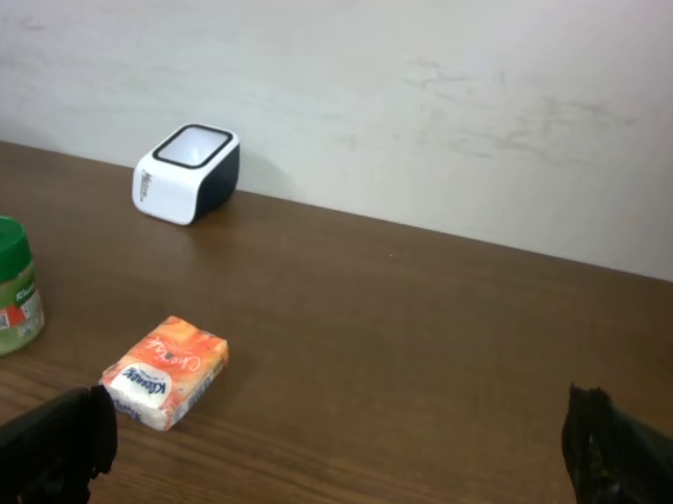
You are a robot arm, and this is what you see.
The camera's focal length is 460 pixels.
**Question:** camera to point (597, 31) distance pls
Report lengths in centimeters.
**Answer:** 49.3 centimeters

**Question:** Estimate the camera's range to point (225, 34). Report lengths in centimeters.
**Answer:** 56.5 centimeters

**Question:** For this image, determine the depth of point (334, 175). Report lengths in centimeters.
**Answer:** 62.5 centimeters

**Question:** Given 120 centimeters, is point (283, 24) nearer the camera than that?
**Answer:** yes

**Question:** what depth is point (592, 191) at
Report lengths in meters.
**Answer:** 0.573 meters

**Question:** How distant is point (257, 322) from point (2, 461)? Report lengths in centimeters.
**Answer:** 33.5 centimeters

